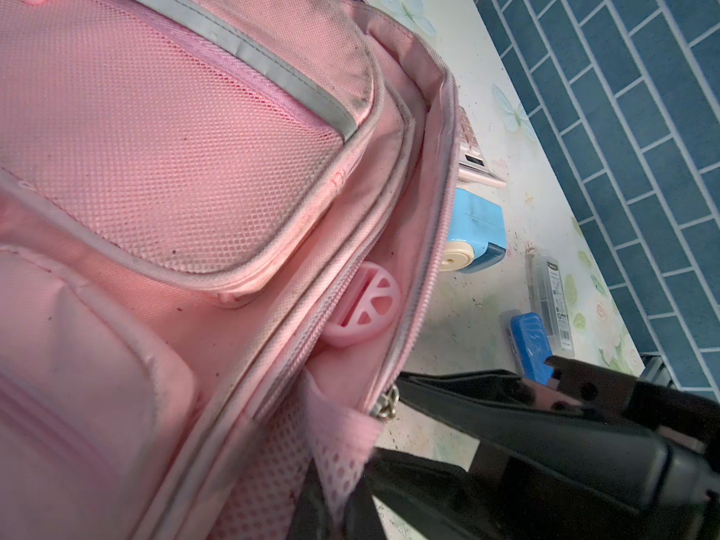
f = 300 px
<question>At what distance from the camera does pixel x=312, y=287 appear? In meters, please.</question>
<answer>Approx. 0.100 m</answer>
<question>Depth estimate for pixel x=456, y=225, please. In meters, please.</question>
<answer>Approx. 0.299 m</answer>
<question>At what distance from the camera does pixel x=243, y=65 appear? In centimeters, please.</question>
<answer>Approx. 14.0 cm</answer>
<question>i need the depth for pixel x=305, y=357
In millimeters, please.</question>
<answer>Approx. 97 mm</answer>
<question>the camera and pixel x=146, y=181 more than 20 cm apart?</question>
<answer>No</answer>
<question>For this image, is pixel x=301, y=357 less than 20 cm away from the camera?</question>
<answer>Yes</answer>
